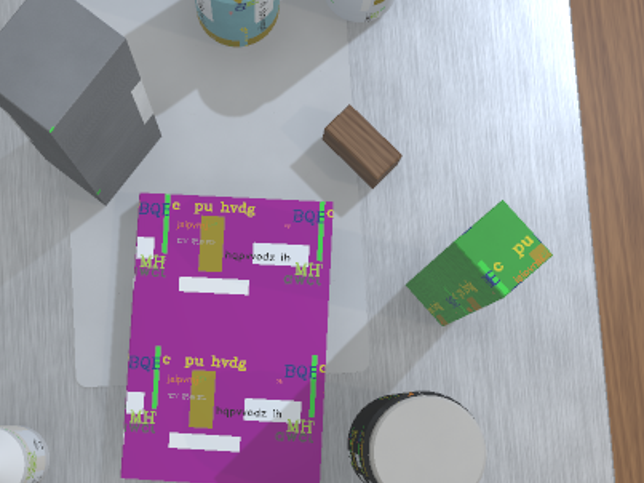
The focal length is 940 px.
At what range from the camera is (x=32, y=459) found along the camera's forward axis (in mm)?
685

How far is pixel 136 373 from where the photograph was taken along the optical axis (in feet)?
2.42

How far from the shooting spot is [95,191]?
0.73 meters

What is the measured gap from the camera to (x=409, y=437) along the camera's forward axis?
24.50 inches

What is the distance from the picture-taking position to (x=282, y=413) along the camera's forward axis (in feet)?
2.42

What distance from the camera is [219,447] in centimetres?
73.0

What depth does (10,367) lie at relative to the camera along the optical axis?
753 mm
